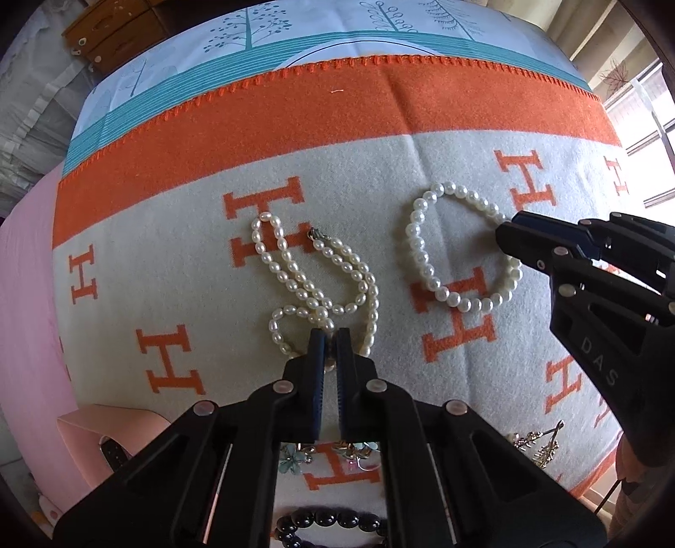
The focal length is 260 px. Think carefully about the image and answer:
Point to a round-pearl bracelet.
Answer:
(456, 249)

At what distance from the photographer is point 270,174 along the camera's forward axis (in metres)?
0.138

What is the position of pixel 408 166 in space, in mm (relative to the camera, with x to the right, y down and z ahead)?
(44, -56, 136)

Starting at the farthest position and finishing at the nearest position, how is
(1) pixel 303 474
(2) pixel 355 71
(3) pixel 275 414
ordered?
(2) pixel 355 71 > (1) pixel 303 474 > (3) pixel 275 414

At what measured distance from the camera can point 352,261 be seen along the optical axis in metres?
0.131

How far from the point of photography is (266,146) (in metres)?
0.140

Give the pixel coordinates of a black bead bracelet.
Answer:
(329,521)

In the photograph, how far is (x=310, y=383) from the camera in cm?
8.1

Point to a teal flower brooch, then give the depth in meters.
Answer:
(292, 459), 0.112 meters

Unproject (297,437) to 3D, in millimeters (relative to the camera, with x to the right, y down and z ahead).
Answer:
(-10, 52, 65)

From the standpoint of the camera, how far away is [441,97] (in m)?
0.140

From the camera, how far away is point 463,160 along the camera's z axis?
0.443 feet

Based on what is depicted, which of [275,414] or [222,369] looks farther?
[222,369]

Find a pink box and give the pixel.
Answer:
(110, 426)

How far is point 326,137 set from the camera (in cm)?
13.9

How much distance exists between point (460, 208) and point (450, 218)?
0.010m

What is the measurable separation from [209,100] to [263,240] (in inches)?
4.76

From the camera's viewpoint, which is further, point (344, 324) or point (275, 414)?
point (344, 324)

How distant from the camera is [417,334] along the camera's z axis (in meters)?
0.127

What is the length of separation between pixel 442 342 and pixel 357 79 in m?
0.174

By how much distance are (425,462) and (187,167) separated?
187 millimetres
